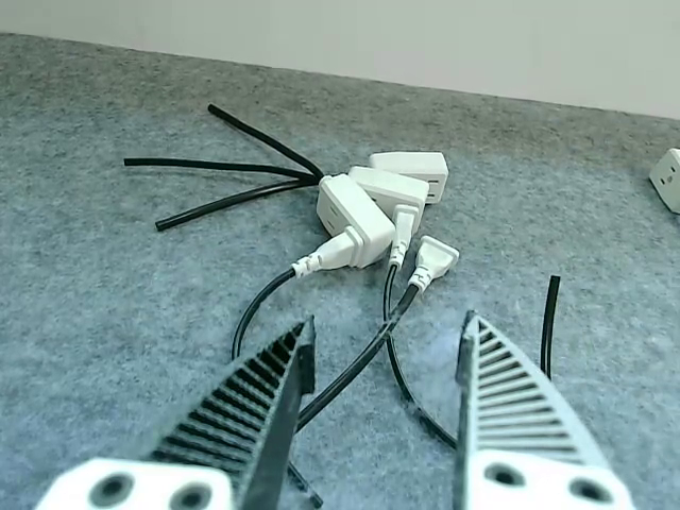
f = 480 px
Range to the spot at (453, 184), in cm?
33.3 centimetres

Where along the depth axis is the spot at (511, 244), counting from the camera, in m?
0.297 metres

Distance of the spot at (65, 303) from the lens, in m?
0.217 metres

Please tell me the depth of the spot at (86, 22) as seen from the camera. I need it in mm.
380 millimetres

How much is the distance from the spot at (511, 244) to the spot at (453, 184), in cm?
6.2 centimetres

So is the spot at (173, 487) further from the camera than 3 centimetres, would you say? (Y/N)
Y

